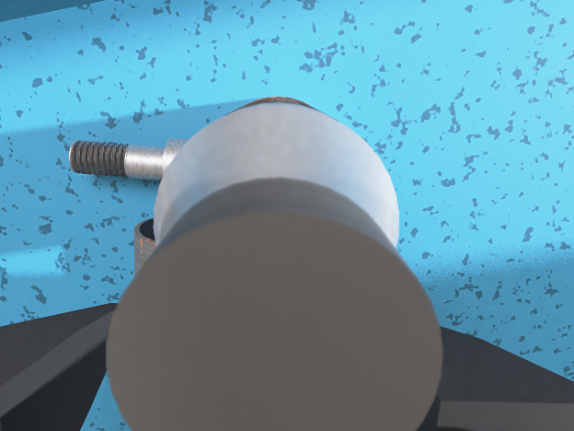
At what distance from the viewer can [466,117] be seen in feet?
0.491

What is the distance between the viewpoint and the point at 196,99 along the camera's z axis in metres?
0.146

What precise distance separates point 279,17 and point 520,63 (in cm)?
8.7

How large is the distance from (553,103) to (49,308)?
0.214 metres

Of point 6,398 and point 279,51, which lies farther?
point 279,51

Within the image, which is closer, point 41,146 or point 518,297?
point 41,146

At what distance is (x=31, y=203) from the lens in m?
0.156

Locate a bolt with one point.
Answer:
[122,158]

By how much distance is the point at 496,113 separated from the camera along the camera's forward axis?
15.0 centimetres

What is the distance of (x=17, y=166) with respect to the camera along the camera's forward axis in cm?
15.2

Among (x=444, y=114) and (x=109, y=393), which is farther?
(x=109, y=393)

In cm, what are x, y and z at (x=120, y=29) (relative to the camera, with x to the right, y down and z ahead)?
(-5.7, -6.3, 13.9)

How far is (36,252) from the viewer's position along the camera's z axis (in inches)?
6.39

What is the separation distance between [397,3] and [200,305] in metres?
0.138

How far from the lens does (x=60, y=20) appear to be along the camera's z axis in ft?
0.451

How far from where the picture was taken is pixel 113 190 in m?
0.155

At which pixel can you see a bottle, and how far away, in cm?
[275, 290], 3.4 cm

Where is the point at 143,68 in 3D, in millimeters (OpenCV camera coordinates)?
(-50, -51, 143)

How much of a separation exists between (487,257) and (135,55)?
155 mm
